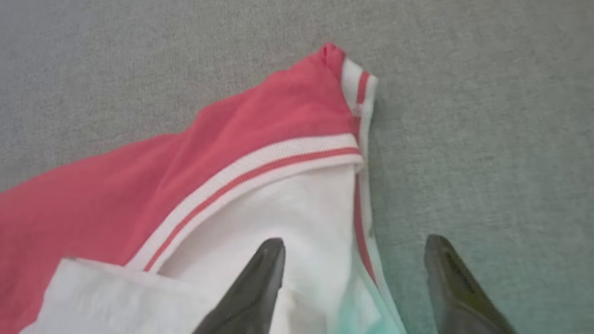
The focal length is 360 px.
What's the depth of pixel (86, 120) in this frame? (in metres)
I'd say 0.222 metres.

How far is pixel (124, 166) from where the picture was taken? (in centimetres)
That's 19.2 centimetres.

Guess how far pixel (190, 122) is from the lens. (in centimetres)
19.8 centimetres from the camera.

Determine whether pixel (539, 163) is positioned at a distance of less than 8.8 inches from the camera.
Yes.

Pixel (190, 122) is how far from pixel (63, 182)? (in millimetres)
71 millimetres or so.

